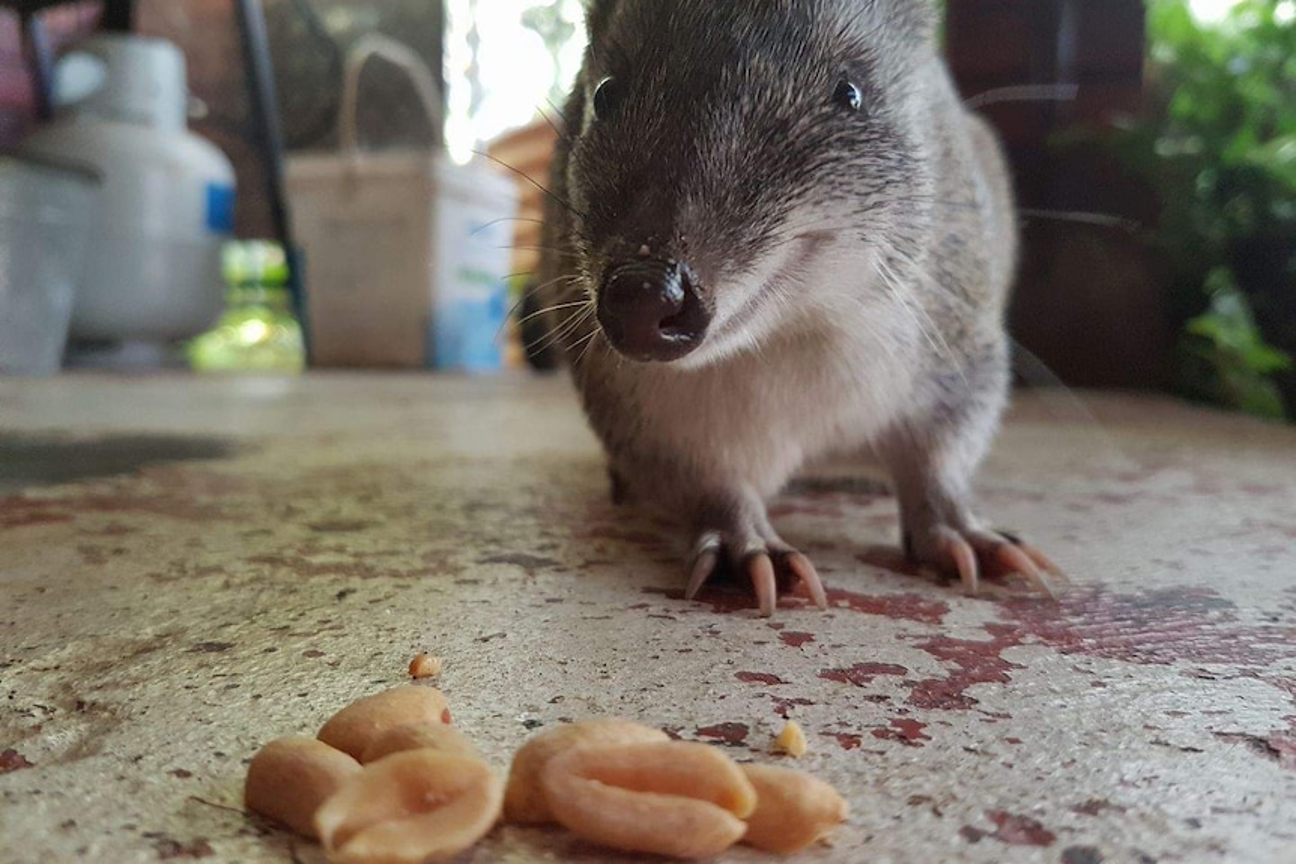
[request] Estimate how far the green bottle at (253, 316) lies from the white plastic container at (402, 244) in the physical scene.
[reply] 0.37 m
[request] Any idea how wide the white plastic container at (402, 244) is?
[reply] 0.24 m
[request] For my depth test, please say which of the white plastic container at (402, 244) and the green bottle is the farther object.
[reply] the green bottle
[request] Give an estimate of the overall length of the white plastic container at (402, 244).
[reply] 0.37 m
